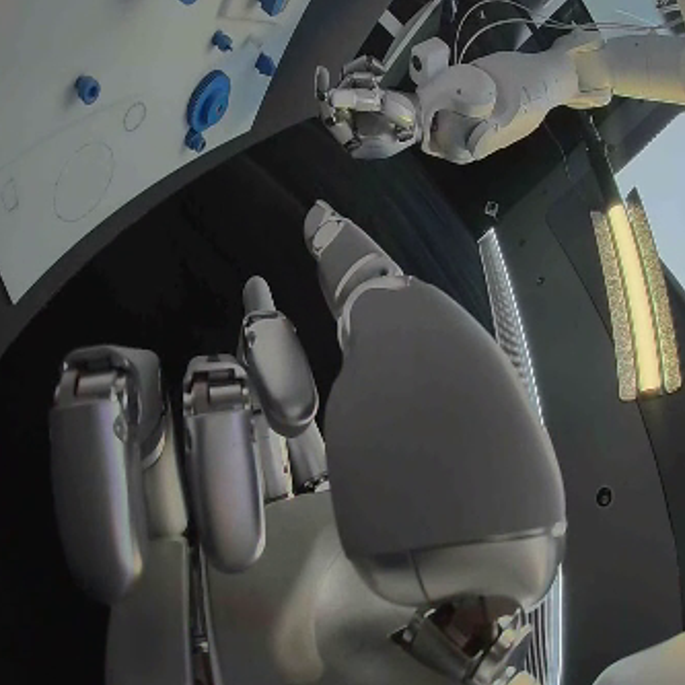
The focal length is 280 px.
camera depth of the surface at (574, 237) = 159.1 centimeters
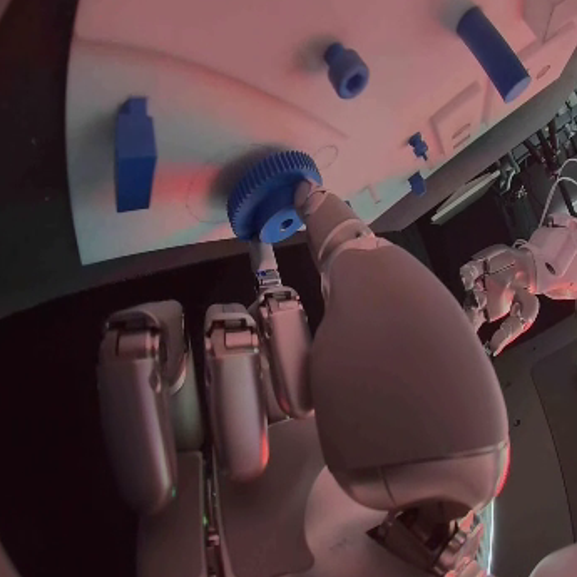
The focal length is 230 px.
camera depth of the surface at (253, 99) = 8.3 centimeters
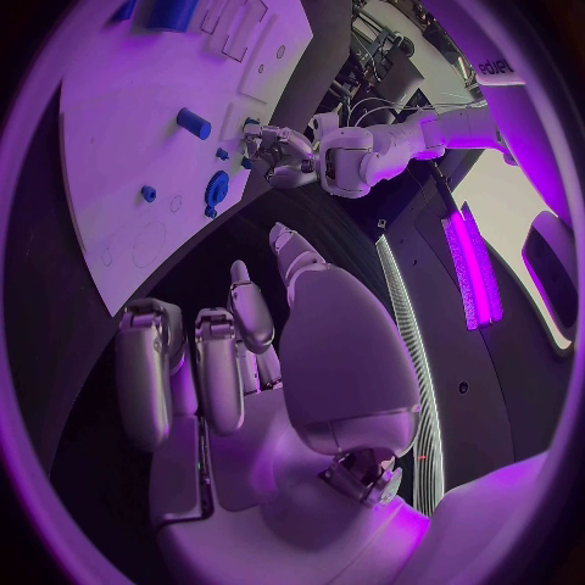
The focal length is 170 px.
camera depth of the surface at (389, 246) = 226.4 centimeters
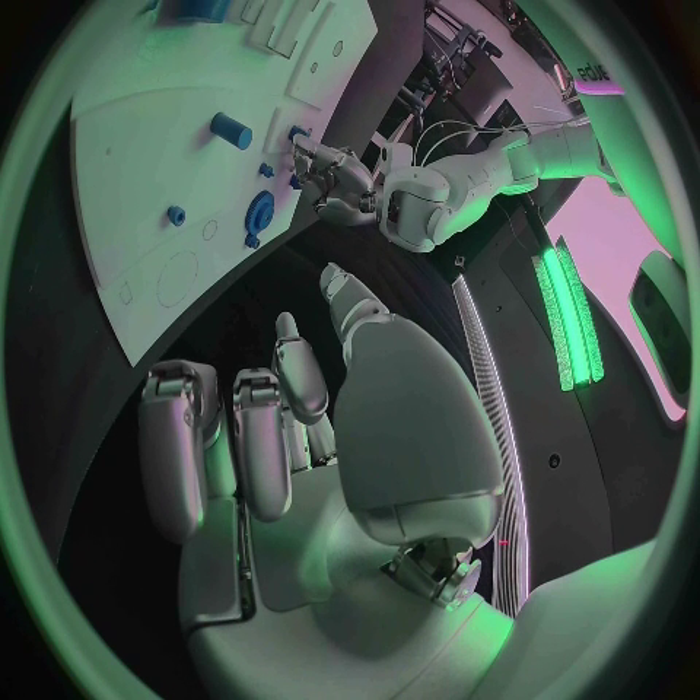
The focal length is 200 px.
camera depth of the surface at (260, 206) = 24.7 centimeters
